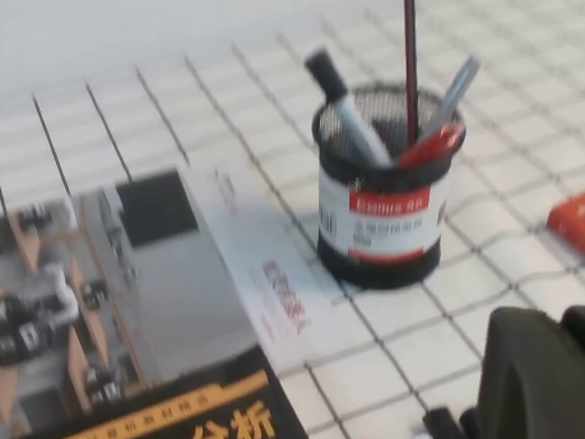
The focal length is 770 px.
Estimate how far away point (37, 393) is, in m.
0.464
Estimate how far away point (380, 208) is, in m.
0.468
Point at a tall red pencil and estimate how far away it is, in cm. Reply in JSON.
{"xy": [412, 93], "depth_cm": 44.5}
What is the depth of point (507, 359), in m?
0.098
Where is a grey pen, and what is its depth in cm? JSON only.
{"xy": [465, 77], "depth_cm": 45.6}
